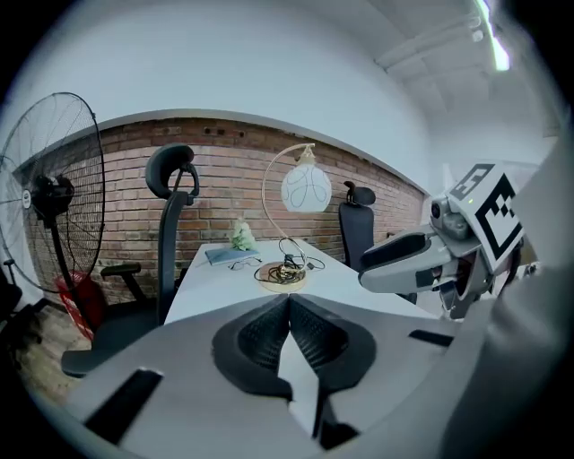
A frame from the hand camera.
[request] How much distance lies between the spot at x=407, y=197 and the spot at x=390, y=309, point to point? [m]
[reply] Around 2.064 m.
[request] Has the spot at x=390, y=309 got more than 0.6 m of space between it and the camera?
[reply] no
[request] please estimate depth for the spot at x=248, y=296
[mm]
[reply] Approximately 329 mm.
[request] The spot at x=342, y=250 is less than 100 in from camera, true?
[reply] yes
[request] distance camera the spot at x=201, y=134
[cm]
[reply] I'd estimate 57.7 cm.
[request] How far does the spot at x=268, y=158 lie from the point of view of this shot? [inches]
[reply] 29.8 in.
